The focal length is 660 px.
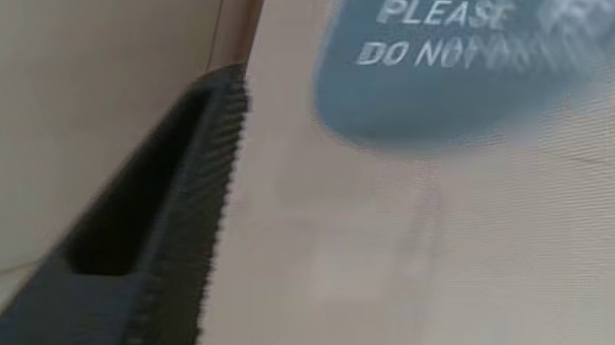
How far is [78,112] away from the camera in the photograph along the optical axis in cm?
78.7

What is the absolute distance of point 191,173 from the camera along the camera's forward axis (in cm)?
9.3

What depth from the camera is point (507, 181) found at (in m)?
0.25

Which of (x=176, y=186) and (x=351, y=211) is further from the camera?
(x=351, y=211)

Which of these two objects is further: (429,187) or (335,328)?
(335,328)

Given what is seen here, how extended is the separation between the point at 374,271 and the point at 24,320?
0.27 metres

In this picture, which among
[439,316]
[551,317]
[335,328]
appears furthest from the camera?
[335,328]

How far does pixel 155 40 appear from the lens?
2.468 feet

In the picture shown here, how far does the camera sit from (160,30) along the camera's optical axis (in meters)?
0.74

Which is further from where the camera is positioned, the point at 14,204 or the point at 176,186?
the point at 14,204

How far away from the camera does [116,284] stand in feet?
0.26

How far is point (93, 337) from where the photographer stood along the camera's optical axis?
7.4cm

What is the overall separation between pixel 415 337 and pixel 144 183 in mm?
265

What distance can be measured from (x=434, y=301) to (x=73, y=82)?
0.56m

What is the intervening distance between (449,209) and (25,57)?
55.7 cm

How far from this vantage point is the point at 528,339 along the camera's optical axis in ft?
0.90

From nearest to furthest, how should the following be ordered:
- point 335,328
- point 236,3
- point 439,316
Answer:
point 439,316 < point 335,328 < point 236,3

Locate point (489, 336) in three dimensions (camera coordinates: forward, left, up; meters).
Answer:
(0.290, -0.081, -0.073)

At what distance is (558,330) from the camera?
25.8 centimetres

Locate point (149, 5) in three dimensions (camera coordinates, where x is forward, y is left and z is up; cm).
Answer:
(70.8, 16.7, 18.0)

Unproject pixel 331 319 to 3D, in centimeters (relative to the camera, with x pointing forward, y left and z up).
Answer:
(39.1, -1.5, -8.5)

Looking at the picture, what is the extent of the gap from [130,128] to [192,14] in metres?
0.18

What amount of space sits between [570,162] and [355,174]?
11.7cm
